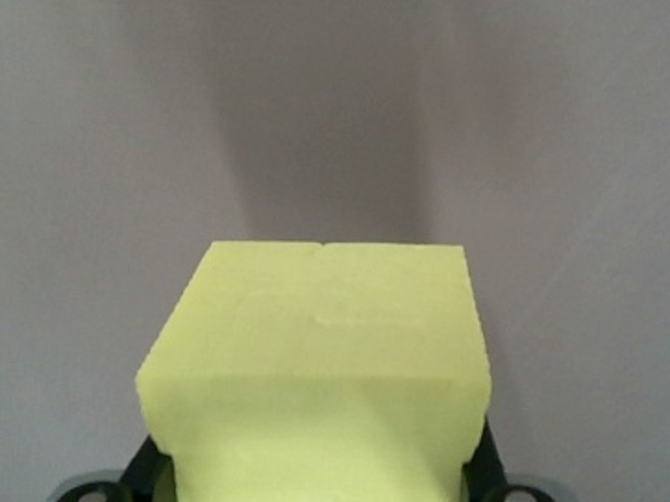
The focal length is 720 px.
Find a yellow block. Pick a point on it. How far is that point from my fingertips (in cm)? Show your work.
Where the fingertips would meet: at (325, 462), depth ≈ 16.4 cm
Yellow block: at (317, 386), depth ≈ 12.3 cm
Ahead = object depth − fingertip depth = 12.3 − 16.4 = -4.1 cm
Right of the fingertips ≈ 0.1 cm
Down from the fingertips ≈ -2.9 cm
Total distance = √(ahead² + right² + down²) = √((-4.1)² + 0.1² + (-2.9)²) = 5.0 cm
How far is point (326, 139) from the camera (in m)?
0.247
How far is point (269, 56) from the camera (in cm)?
24.6
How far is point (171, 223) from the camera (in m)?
0.273
